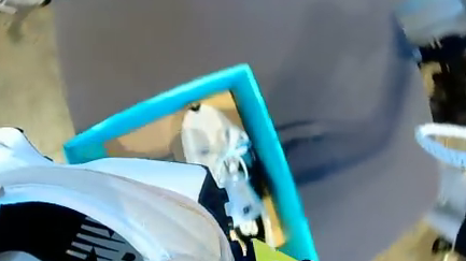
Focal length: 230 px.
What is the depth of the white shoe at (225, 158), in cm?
38.3
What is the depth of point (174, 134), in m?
0.422
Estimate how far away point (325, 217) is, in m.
0.500
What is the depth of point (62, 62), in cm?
37.3
